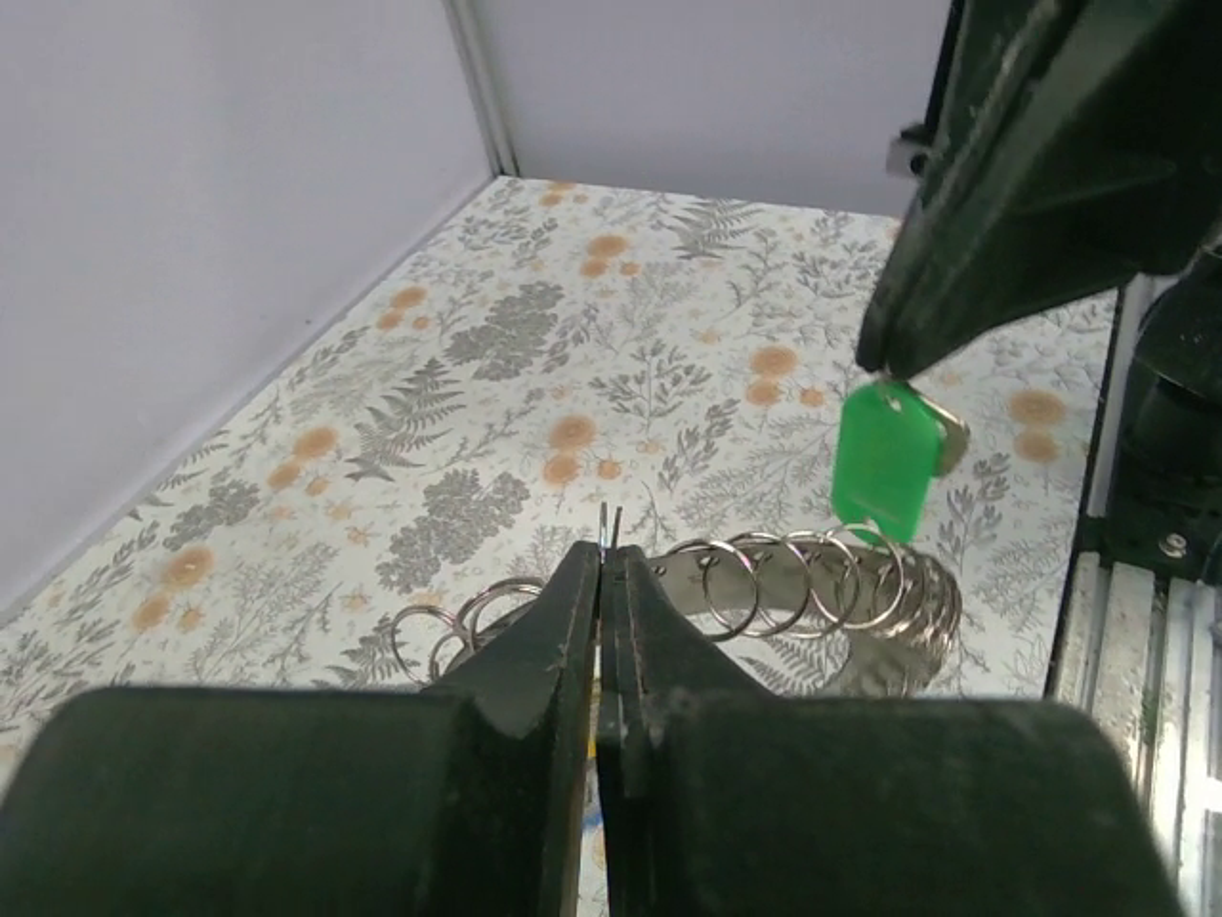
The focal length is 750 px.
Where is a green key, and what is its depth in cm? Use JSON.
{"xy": [898, 444], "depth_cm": 15.3}
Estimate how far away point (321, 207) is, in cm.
77.8
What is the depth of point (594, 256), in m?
0.791
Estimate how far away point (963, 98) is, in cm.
13.6
